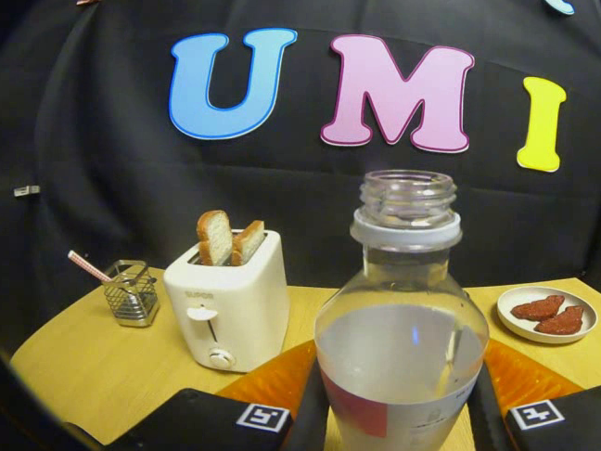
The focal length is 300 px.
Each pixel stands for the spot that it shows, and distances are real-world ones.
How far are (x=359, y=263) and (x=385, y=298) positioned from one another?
0.604 metres

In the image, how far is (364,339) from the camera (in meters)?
0.089

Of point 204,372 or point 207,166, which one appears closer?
point 204,372

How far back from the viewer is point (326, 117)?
606 millimetres

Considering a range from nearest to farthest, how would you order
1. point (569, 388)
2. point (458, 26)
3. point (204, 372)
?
point (569, 388)
point (204, 372)
point (458, 26)

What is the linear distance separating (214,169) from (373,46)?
46.7 centimetres

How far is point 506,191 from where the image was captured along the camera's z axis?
0.616 m

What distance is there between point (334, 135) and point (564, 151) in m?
0.639

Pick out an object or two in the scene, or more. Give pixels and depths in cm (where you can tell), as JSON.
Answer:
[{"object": "plate", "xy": [546, 314], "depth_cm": 36.7}, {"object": "small wire basket", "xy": [132, 293]}, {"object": "toaster", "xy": [228, 310], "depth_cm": 32.5}, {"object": "bottle", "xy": [402, 328], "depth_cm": 8.4}, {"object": "table", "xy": [98, 370]}]

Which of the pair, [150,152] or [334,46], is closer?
[334,46]

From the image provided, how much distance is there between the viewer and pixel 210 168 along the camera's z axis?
64.9cm

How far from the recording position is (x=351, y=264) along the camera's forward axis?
683mm

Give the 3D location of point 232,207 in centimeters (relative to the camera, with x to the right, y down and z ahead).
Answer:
(-15.4, -4.3, 66.6)

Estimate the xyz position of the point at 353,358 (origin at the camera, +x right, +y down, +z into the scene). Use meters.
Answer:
(0.014, 0.049, 0.089)

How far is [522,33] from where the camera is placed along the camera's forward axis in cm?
49.7

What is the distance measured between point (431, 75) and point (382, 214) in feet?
2.177

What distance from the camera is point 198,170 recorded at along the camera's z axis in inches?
25.61

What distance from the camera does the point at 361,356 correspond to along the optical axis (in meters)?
0.088
